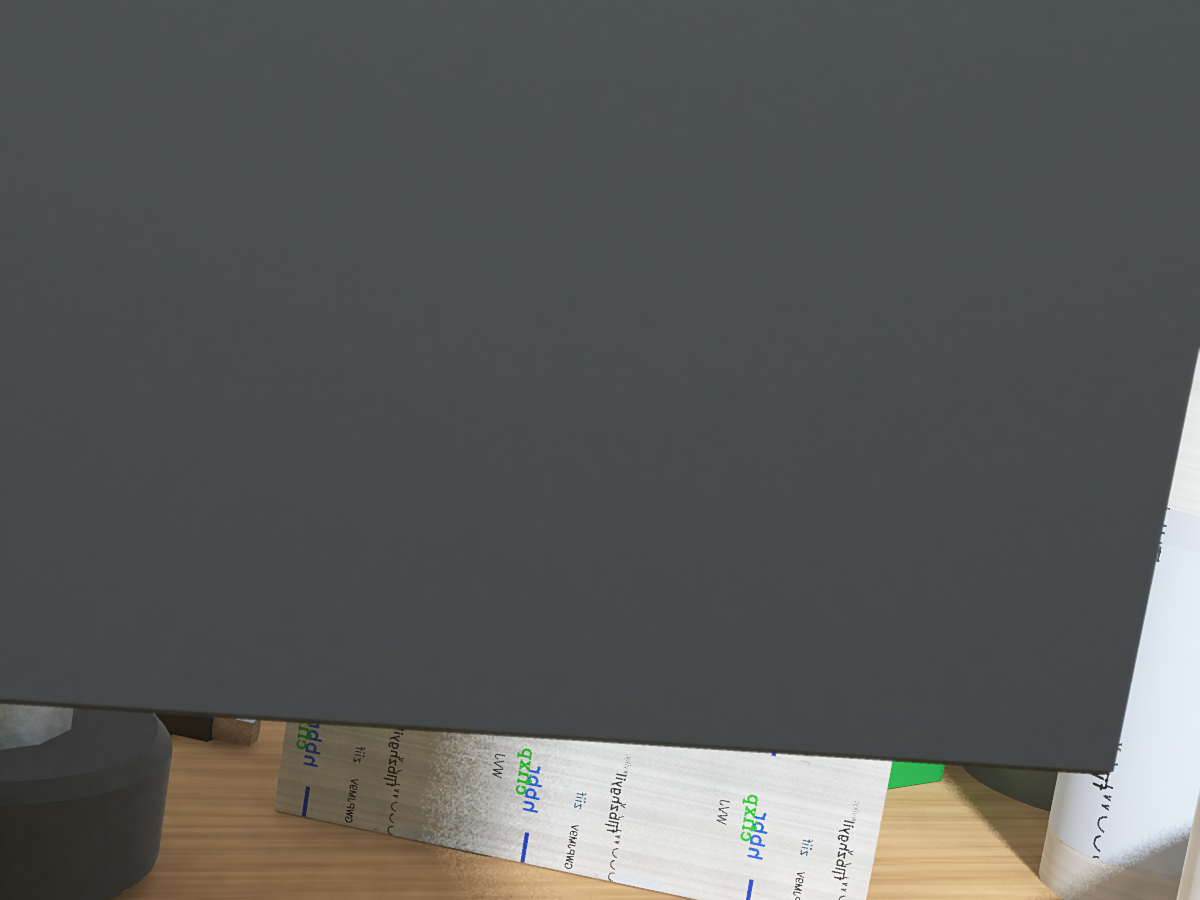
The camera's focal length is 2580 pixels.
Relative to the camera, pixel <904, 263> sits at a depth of 36.7 cm.
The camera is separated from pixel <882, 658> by 37.9 cm.
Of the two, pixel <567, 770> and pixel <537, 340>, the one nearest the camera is pixel <537, 340>.
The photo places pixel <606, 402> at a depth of 35.8 cm.
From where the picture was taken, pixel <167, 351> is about 33.9 cm away.
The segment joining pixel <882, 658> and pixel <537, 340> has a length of 7.3 cm.
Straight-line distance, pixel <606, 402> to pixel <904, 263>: 4.8 cm.
